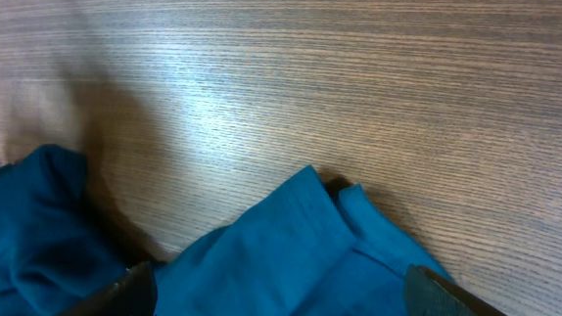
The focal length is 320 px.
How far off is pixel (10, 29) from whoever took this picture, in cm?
31.0 cm, roughly.
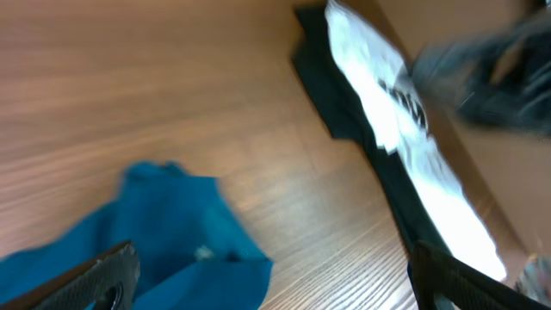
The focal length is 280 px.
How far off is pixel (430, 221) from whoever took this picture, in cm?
53.1 cm, roughly.
